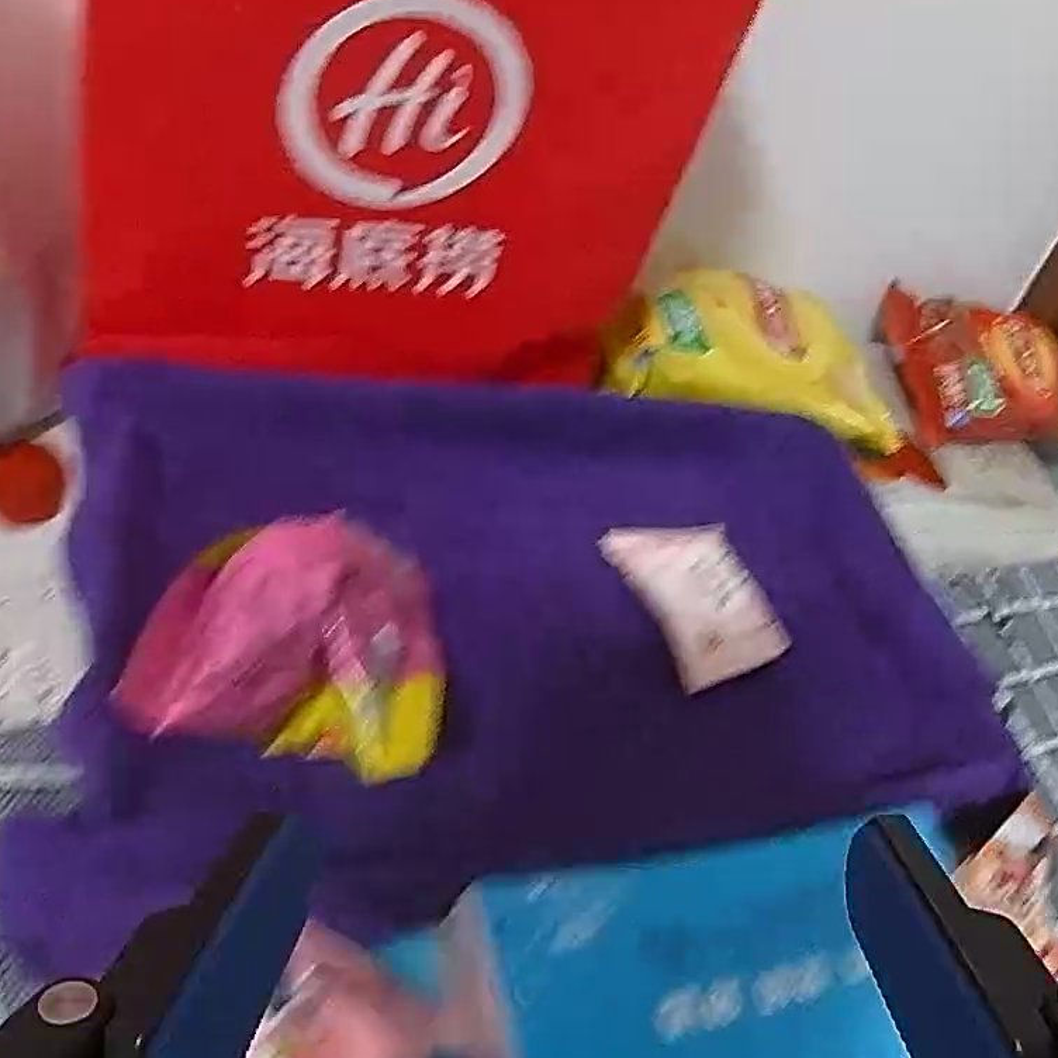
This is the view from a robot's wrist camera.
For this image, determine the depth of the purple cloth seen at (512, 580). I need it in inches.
Estimated at 13.3 in.

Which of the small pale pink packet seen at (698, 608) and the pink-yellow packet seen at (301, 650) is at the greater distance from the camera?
That's the small pale pink packet.

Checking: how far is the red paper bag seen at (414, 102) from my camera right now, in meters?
Roughly 0.258 m.

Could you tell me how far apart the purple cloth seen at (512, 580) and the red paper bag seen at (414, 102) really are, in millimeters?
Around 185 mm, point to point.

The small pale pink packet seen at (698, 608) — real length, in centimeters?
Best guess, 7.2 cm.

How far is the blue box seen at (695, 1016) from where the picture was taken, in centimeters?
The camera is 19.6 cm from the blue box seen at (695, 1016).

